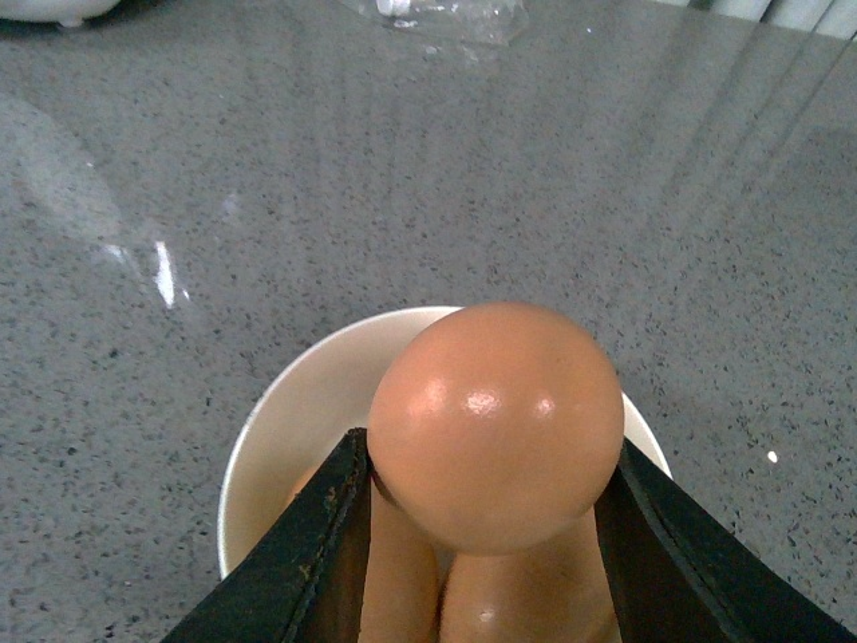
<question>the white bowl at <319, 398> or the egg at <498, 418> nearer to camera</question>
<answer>egg</answer>
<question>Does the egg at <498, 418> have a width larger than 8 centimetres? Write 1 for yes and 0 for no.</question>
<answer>0</answer>
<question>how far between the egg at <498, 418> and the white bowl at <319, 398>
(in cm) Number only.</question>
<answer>8.6</answer>
